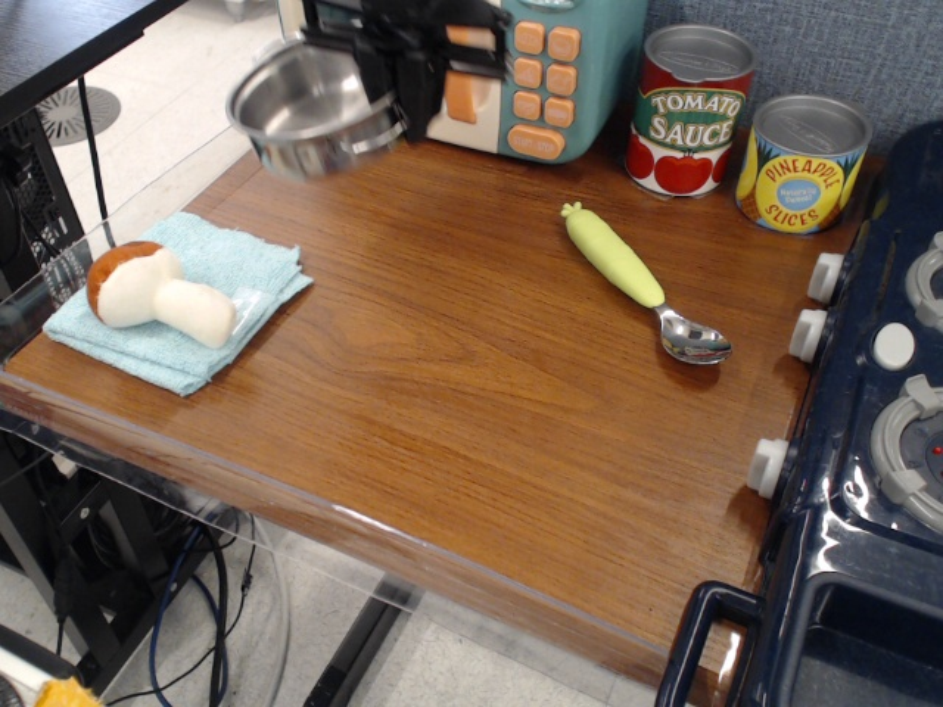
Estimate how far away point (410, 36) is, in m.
0.410
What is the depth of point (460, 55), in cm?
40.0
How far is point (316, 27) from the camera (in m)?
0.416
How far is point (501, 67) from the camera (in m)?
0.397
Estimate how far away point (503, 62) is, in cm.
39.6
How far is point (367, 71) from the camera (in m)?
0.412
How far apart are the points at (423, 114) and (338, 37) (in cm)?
5.2
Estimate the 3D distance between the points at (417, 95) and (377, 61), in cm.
2.3
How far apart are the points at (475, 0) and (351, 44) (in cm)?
6.2
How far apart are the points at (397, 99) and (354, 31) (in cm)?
3.8
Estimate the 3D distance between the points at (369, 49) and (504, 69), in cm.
6.2
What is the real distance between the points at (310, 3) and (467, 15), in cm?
7.6
